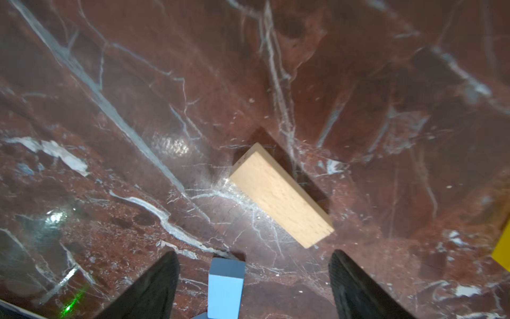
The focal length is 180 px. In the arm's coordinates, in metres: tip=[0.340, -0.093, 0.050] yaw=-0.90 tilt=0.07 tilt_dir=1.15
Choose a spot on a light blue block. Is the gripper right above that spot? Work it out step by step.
Light blue block: pixel (226, 287)
Spot straight below the gripper: (256, 206)
Offset right in the picture: about -0.024 m
Offset up in the picture: about -0.068 m
Picture right, in the arm's axes = (cos(yaw), sin(yaw)) = (cos(-0.90), sin(-0.90)) = (0.622, -0.783)
Picture up, in the arm's axes = (-sin(yaw), cos(yaw)) = (0.783, 0.622)
Move = offset right * picture right + offset up * picture up = -0.024 * (0.622, -0.783) + (-0.068) * (0.783, 0.622) = (-0.068, -0.024) m
Target = tip + move = (0.340, -0.093) + (-0.068, -0.024) = (0.272, -0.117) m
Distance to move = sqrt((-0.068)^2 + (-0.024)^2) = 0.072 m
Lined up (within 0.02 m)? 0.072 >= 0.02, so no
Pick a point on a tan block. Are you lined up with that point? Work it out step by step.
Tan block: pixel (281, 194)
Spot straight below the gripper: (256, 206)
Offset right in the picture: about 0.016 m
Offset up in the picture: about 0.020 m
Picture right, in the arm's axes = (cos(yaw), sin(yaw)) = (cos(-0.90), sin(-0.90)) = (0.622, -0.783)
Picture up, in the arm's axes = (-sin(yaw), cos(yaw)) = (0.783, 0.622)
Move = offset right * picture right + offset up * picture up = 0.016 * (0.622, -0.783) + 0.020 * (0.783, 0.622) = (0.026, 0.000) m
Target = tip + move = (0.340, -0.093) + (0.026, 0.000) = (0.366, -0.093) m
Distance to move = sqrt(0.026^2 + 0.000^2) = 0.026 m
Lined up (within 0.02 m)? 0.026 >= 0.02, so no
